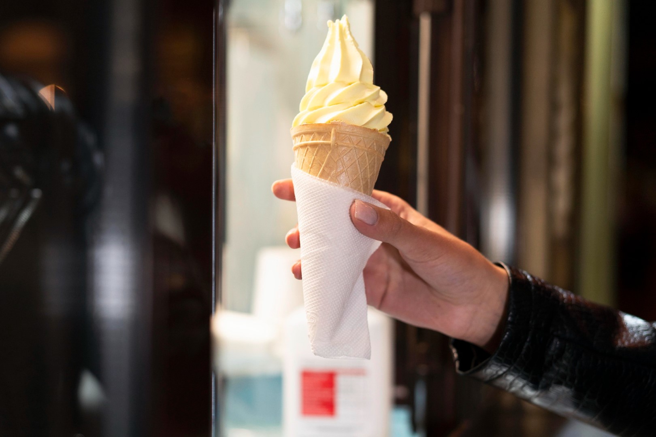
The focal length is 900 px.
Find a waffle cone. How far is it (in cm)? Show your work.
Pixel: (339, 153)
Opposite edges: (294, 141), (382, 162)
Size in pixels = sqrt((382 - 294)**2 + (162 - 141)**2) = 90 px
Real size ~ 5.7 cm
Depth = focal length * real size / size in pixels = 900 * 5.7 / 90 = 57.0 cm
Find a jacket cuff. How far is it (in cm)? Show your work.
Pixel: (511, 333)
Opposite edges: (477, 378), (538, 280)
Size in pixels = sqrt((538 - 477)**2 + (378 - 280)**2) = 115 px
Real size ~ 8.7 cm
Depth = focal length * real size / size in pixels = 900 * 8.7 / 115 = 68.1 cm
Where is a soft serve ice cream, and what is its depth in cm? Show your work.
Pixel: (333, 189)
Opposite edges: (333, 356), (343, 18)
Size in pixels = sqrt((343 - 333)**2 + (356 - 18)**2) = 338 px
Real size ~ 21.1 cm
Depth = focal length * real size / size in pixels = 900 * 21.1 / 338 = 56.2 cm
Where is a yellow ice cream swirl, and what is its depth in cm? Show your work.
Pixel: (343, 84)
Opposite edges: (329, 22), (351, 124)
Size in pixels = sqrt((351 - 329)**2 + (124 - 22)**2) = 104 px
Real size ~ 6.6 cm
Depth = focal length * real size / size in pixels = 900 * 6.6 / 104 = 57.1 cm
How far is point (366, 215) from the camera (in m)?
0.546
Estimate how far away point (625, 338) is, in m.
0.703
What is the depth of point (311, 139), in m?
0.565
